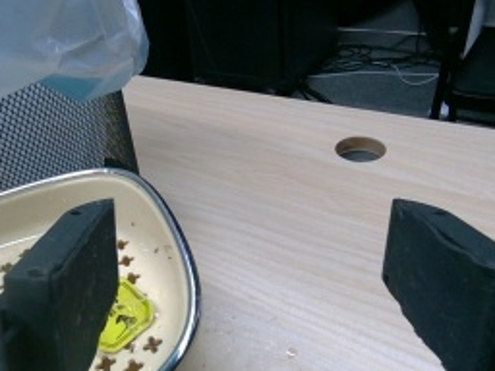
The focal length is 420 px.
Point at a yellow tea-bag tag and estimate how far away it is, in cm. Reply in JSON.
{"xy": [130, 317], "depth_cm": 17.2}
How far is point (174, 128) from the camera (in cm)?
52.2
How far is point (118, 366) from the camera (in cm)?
15.6
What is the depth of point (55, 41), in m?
0.21
